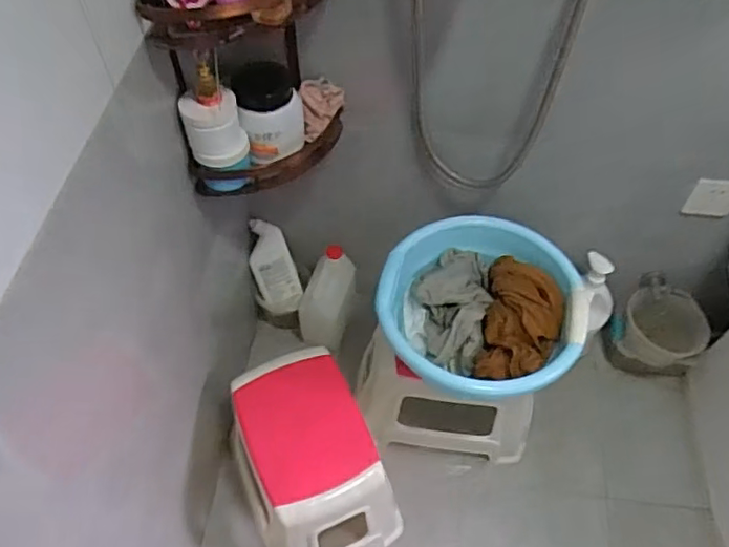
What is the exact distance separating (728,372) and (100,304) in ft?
4.105

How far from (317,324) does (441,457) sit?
39.7cm

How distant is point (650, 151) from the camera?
51.00 inches

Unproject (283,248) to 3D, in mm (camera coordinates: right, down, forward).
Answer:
(-183, -57, 1438)

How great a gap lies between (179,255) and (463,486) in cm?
77.3

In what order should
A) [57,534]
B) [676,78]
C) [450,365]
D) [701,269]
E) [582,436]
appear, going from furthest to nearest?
[582,436] → [701,269] → [676,78] → [450,365] → [57,534]

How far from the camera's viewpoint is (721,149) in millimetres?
1219

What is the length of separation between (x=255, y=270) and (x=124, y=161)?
25.88 inches

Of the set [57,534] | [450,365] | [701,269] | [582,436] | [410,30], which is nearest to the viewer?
[57,534]

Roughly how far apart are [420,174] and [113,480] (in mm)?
748

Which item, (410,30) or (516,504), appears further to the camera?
(516,504)

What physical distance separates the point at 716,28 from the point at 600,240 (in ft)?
1.533

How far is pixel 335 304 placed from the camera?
1411 mm

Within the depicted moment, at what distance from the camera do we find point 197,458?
4.238 feet

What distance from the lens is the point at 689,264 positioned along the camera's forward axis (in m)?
1.343

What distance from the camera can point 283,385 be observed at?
1129mm

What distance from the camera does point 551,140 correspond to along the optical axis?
4.443 ft

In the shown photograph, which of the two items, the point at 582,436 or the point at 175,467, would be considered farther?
the point at 582,436

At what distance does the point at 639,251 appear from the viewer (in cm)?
138.2

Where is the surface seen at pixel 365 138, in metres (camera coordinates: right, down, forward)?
(0.002, -0.254, 1.187)

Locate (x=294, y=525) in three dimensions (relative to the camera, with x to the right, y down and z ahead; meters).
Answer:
(-0.118, 0.422, 1.058)

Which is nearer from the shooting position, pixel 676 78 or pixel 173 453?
pixel 173 453

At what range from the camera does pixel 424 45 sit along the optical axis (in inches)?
37.94
